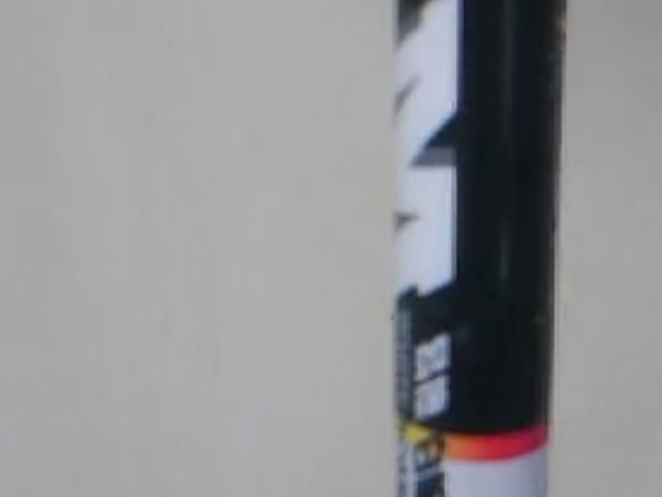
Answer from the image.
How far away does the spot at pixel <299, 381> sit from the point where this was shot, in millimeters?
252 mm
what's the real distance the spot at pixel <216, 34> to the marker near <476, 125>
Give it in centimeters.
13 cm
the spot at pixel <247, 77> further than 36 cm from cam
no
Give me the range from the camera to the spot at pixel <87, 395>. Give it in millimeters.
279 mm
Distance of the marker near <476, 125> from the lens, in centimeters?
9 cm
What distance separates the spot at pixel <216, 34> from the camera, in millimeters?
219 mm
